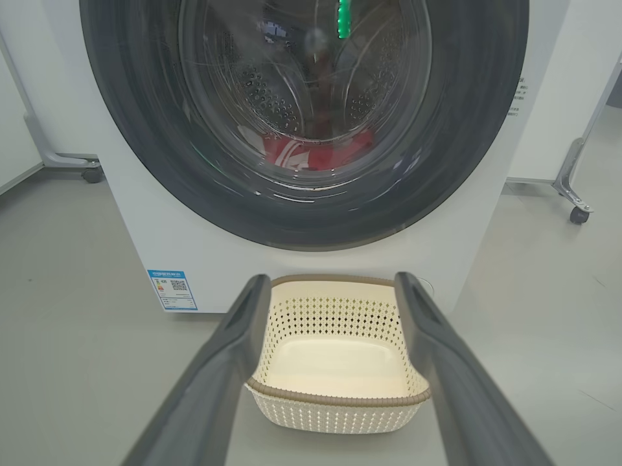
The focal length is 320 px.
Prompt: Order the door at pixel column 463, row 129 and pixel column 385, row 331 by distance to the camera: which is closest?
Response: the door at pixel column 463, row 129

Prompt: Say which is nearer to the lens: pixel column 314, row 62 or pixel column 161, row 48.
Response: pixel column 161, row 48

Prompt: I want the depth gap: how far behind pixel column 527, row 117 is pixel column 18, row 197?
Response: 58.5 centimetres

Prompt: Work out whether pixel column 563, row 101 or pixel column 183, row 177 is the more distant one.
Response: pixel column 563, row 101

